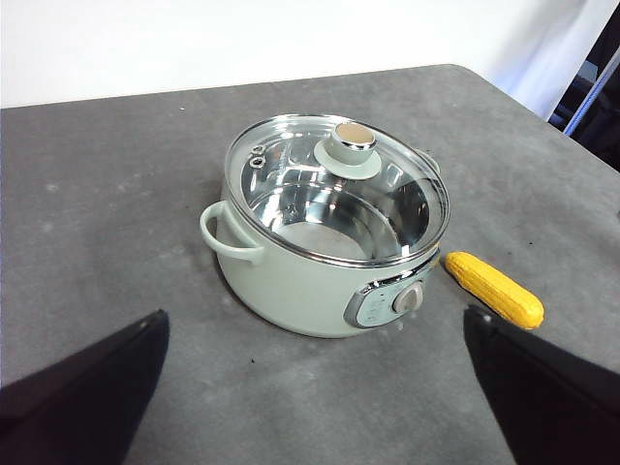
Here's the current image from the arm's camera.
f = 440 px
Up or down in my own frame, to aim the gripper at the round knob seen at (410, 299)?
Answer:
Down
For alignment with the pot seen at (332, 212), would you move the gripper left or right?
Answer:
Right
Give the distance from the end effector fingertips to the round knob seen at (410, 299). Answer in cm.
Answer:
31.5cm
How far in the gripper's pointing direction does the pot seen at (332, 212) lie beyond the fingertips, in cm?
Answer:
43.5cm
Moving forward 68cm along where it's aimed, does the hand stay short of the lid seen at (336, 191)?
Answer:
No
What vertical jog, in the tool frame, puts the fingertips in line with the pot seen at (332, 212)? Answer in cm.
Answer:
Down by 10.5cm
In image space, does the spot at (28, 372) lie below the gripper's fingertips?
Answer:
Yes
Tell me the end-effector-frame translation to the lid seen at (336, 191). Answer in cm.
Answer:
Right by 2.5cm, down by 7.3cm and forward by 42.5cm
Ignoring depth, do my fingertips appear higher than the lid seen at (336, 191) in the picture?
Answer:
No
